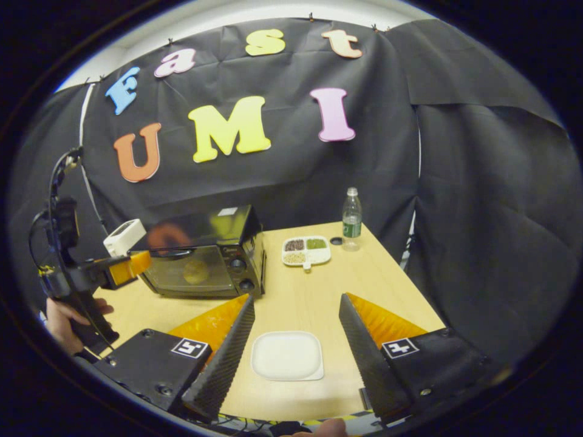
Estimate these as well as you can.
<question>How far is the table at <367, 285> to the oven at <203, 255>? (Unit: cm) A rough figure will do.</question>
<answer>41 cm.</answer>
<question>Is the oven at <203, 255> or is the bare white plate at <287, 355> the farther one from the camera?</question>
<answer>The oven.</answer>
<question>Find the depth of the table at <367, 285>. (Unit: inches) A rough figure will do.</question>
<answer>18 in.</answer>
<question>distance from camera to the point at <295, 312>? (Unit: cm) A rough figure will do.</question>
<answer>41 cm.</answer>
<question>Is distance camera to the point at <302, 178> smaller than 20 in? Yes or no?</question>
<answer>No.</answer>
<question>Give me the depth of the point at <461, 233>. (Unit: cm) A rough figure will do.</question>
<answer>61 cm.</answer>
